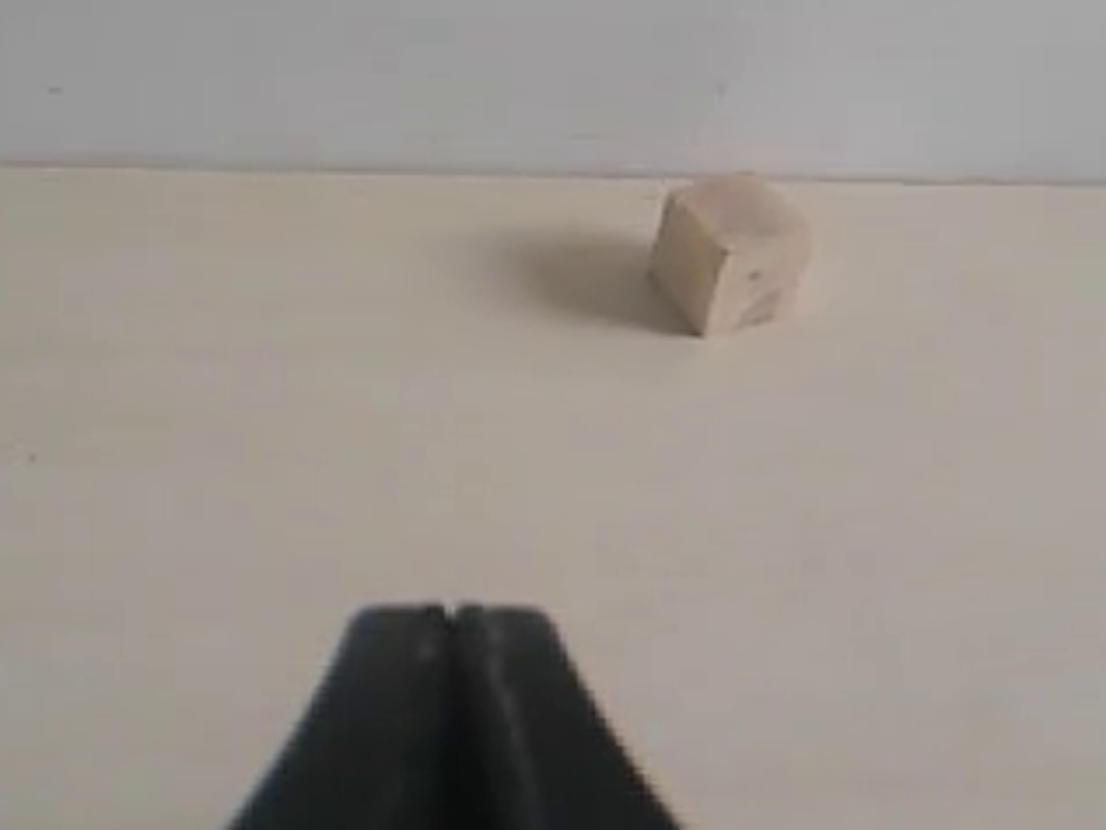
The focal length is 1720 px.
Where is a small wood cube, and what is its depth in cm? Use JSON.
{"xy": [729, 250], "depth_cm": 59.5}
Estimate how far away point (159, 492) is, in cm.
53.6
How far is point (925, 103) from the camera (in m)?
0.68
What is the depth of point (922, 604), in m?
0.53
